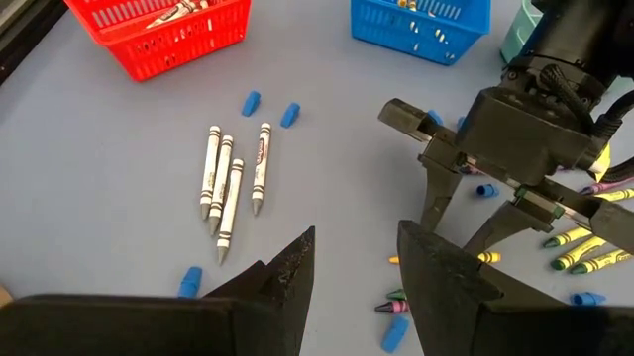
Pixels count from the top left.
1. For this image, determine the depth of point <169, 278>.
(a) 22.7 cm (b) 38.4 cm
(a) 22.7 cm
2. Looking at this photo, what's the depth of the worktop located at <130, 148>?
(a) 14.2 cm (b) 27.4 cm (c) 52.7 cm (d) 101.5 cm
(b) 27.4 cm
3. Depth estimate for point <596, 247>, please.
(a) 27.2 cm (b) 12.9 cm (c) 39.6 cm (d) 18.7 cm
(a) 27.2 cm
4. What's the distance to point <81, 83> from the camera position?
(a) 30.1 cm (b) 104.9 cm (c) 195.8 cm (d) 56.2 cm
(a) 30.1 cm
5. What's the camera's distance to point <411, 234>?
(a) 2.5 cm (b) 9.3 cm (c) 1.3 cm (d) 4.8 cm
(b) 9.3 cm
